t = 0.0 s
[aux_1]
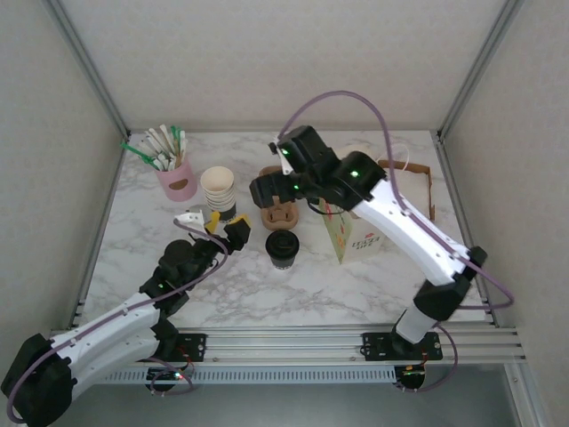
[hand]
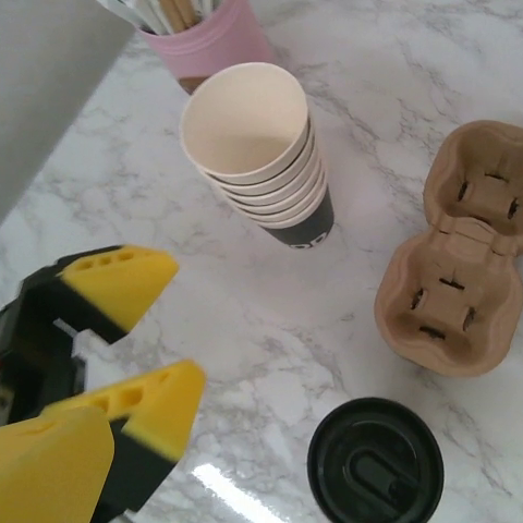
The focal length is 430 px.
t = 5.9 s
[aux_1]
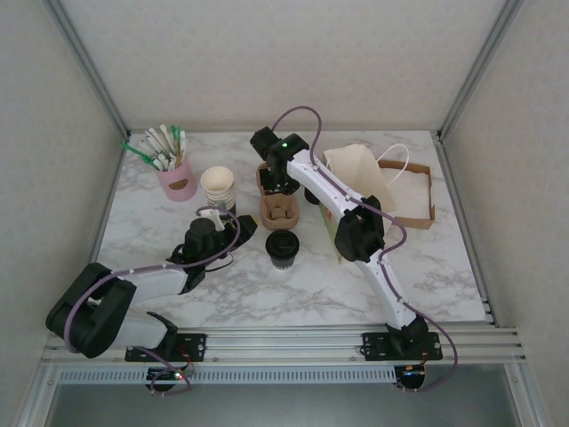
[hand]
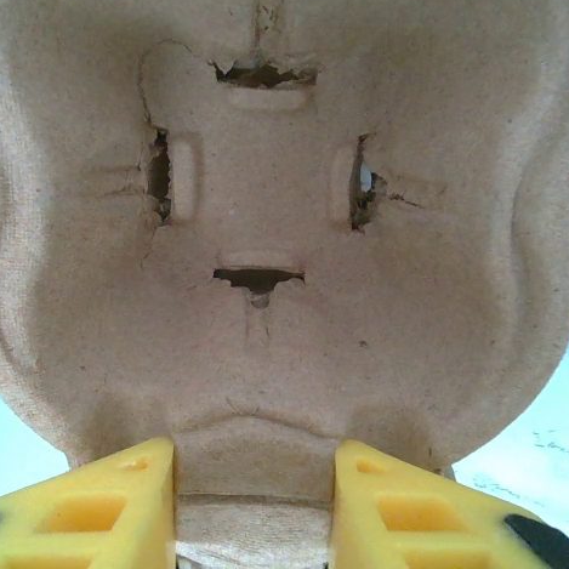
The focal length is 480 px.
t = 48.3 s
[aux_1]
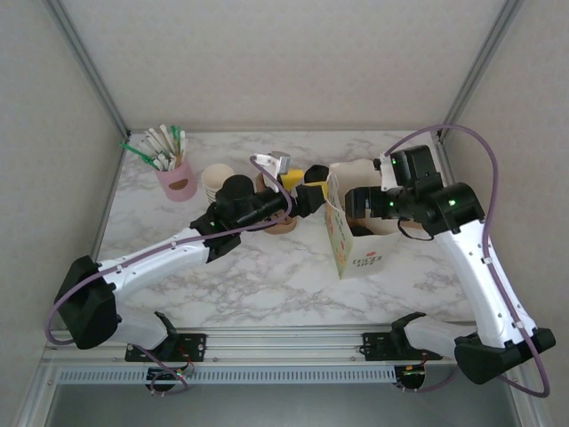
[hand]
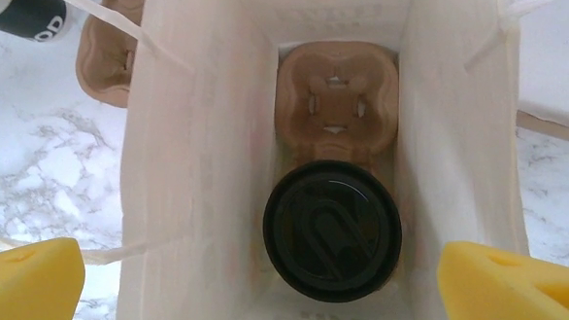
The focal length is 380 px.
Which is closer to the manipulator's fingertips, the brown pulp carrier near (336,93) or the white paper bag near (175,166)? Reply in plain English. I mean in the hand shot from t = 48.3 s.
It's the white paper bag.
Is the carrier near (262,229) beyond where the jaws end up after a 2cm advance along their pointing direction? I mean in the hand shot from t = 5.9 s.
Yes
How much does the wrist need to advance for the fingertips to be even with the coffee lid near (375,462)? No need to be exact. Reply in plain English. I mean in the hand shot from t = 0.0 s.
The coffee lid near (375,462) is 12cm ahead.
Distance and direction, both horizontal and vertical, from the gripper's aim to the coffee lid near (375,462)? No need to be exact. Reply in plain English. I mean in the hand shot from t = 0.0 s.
Move 3cm to the right and 15cm down to align with the coffee lid near (375,462).
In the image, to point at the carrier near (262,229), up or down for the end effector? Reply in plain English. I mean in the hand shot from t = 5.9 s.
It has to go up to point at the carrier near (262,229).
